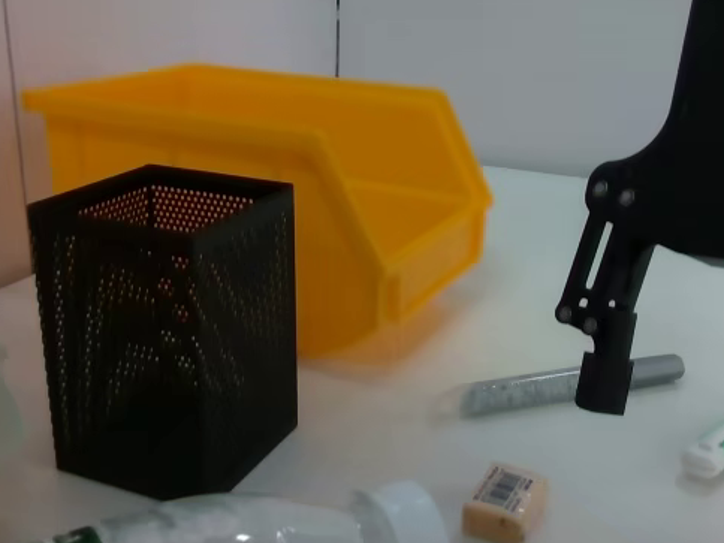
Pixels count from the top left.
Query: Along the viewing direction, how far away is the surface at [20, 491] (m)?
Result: 0.354 meters
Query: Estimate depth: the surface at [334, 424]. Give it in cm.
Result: 40.3 centimeters
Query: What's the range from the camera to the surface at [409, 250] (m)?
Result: 0.430 meters
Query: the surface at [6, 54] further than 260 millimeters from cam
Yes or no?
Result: yes
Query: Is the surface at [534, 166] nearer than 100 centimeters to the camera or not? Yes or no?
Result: yes
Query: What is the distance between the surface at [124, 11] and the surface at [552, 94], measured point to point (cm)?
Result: 39.3 centimeters
